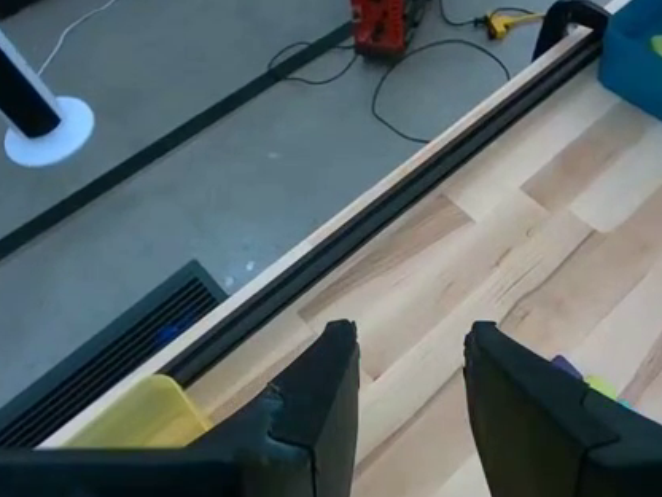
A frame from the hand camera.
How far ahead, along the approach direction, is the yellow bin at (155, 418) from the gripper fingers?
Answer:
I'd say 22.1 centimeters.
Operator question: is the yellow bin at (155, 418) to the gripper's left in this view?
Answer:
Yes
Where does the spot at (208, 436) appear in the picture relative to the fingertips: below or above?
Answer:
The spot at (208, 436) appears below the fingertips in the picture.
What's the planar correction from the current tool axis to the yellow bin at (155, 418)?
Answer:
Move the gripper 16.8 centimeters to the left and 19.1 centimeters down.
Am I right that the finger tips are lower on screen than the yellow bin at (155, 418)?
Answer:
No.
